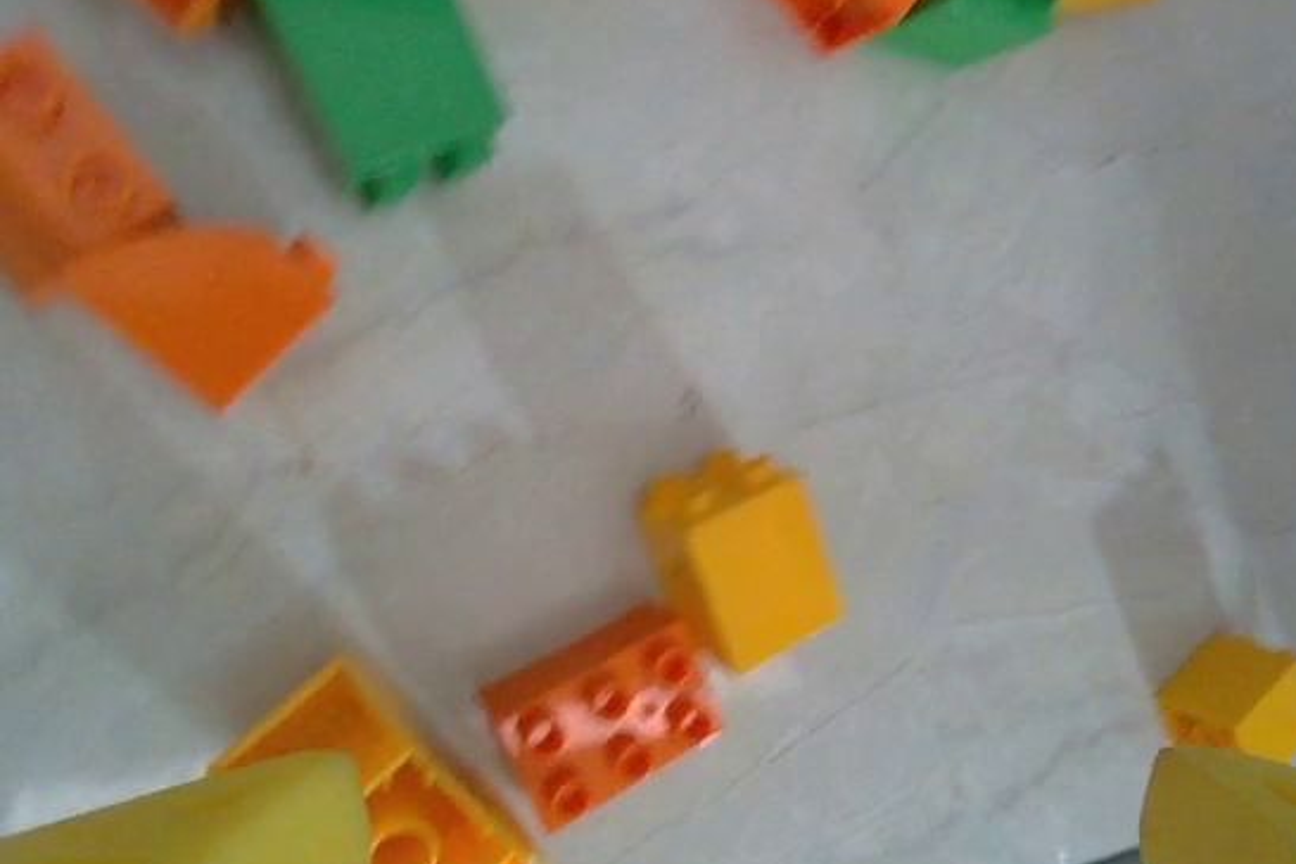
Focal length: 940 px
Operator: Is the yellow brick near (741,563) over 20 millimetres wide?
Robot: Yes
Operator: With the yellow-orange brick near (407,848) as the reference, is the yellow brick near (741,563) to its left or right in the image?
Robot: Right
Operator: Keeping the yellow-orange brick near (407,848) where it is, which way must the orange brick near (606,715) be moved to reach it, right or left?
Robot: Left
